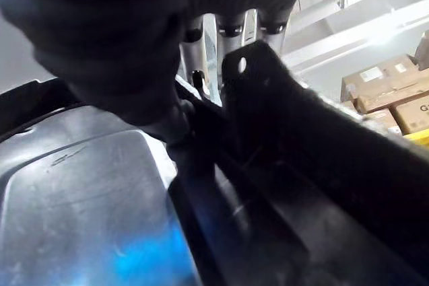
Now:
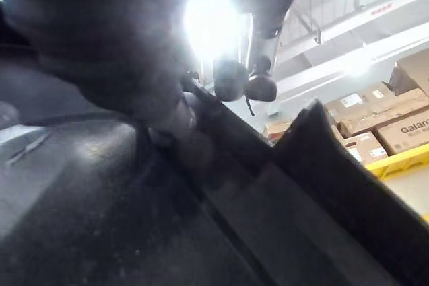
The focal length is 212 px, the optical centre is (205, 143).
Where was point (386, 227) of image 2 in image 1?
on the gripper
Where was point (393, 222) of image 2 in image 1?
on the gripper
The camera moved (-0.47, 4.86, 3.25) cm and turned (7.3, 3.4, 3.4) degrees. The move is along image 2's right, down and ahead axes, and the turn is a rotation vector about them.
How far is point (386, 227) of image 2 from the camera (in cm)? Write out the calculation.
In image 1: it moves with the camera, so can't triangulate
Depth ≈ 9.9 cm
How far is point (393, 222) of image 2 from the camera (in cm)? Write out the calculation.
In image 1: it moves with the camera, so can't triangulate
Depth ≈ 9.5 cm
